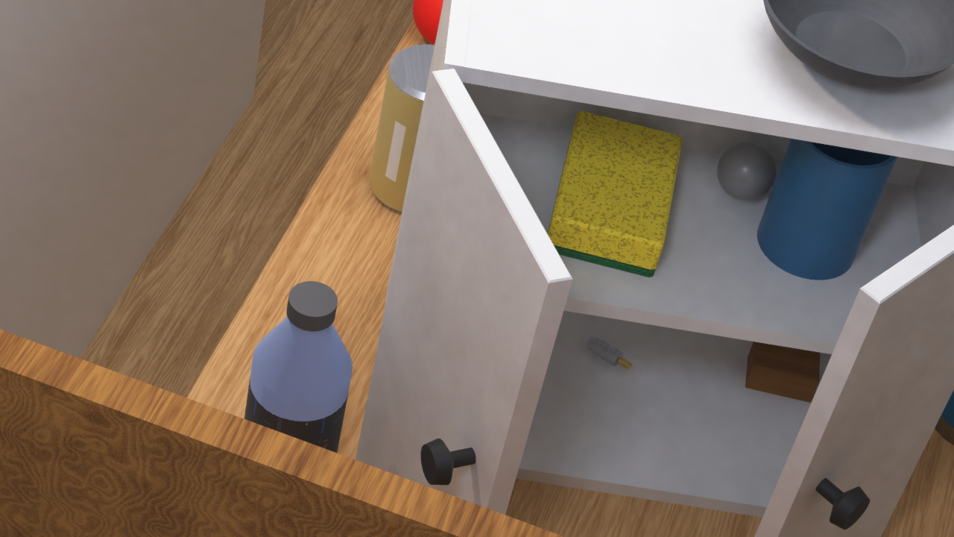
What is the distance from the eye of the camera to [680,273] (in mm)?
1349

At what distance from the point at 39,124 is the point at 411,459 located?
0.855m

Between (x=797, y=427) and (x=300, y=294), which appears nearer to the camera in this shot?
(x=300, y=294)

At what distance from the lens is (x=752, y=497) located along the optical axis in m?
1.450

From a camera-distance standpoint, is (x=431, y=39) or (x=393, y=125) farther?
(x=431, y=39)

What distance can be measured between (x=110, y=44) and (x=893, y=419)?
1.139 metres

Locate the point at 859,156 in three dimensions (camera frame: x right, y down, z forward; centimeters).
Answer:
(25.1, -7.4, 136.3)

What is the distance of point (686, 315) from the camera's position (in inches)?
52.05

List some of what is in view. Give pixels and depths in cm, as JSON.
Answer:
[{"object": "mug", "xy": [821, 207], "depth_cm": 132.2}, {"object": "sponge", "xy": [615, 194], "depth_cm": 134.5}]

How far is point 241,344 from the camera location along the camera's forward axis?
1486 millimetres

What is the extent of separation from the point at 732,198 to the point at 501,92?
17.2 cm

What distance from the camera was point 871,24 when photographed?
127.9 cm

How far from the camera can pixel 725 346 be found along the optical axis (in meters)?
1.551

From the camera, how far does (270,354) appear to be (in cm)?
128.1

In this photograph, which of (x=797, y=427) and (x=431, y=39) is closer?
(x=797, y=427)

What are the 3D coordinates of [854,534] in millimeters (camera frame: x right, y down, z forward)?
(252, 177, 1384)

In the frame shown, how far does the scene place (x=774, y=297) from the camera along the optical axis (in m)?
1.347

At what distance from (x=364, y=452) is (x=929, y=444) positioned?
0.429m
